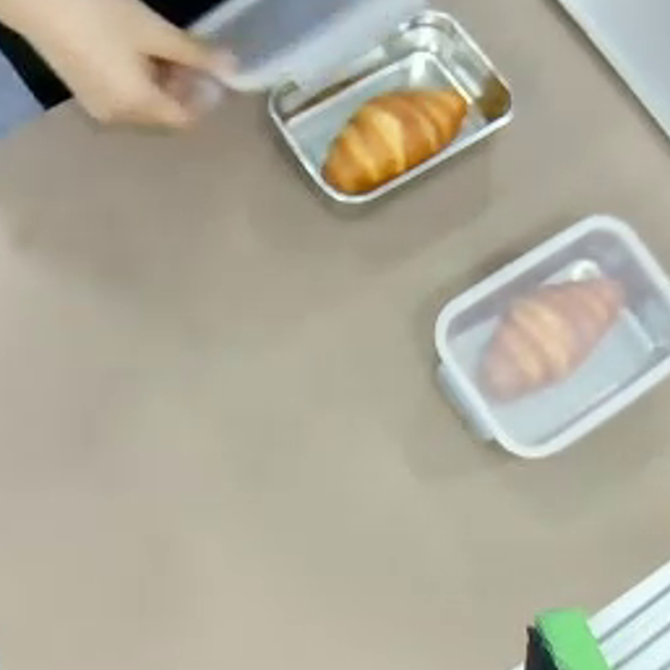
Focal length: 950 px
Tell me how wide the bread at (405,126) is. In centimeters, please. A rough figure will do.
About 6 cm.
Tell me how far into the scene the bread at (405,126) sits, measured from the camera. In centimeters, please. A rough figure will do.
About 73 cm.
